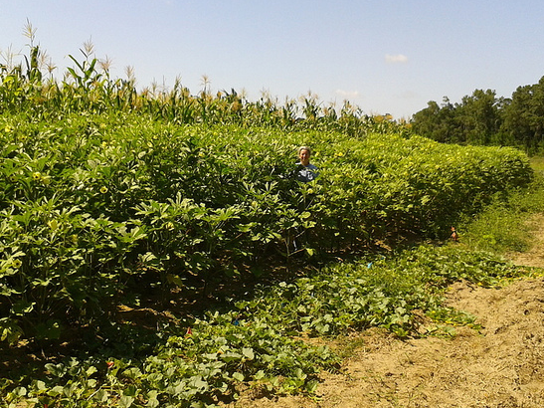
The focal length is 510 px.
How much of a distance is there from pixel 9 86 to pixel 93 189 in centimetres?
484

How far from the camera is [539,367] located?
3.75m

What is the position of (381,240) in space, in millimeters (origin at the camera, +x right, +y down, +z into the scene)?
(1637, 542, 7729)

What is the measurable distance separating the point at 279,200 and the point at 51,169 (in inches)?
108

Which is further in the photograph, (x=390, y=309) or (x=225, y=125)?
(x=225, y=125)

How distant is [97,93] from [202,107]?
3034 mm

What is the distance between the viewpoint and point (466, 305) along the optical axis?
202 inches

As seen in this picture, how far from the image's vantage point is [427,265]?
20.7 ft

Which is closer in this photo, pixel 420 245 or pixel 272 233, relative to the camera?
pixel 272 233

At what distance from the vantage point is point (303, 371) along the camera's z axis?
349 centimetres

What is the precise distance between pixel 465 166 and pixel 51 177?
8691mm

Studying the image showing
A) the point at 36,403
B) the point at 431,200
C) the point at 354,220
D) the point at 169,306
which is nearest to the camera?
the point at 36,403

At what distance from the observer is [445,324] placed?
4576 mm

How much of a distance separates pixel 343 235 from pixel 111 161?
3.32 meters

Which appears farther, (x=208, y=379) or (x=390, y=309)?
(x=390, y=309)

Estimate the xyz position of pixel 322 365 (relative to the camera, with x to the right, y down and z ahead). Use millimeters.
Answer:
(355, 1134, 3625)

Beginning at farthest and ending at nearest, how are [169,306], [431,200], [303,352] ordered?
[431,200], [169,306], [303,352]

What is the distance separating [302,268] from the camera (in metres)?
5.91

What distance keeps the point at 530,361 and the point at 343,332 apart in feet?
4.49

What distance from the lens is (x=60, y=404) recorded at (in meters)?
2.87

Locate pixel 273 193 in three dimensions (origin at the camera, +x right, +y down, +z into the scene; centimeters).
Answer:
(2, -12, 602)

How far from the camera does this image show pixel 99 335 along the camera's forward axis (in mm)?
3783

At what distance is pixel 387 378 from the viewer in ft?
11.7
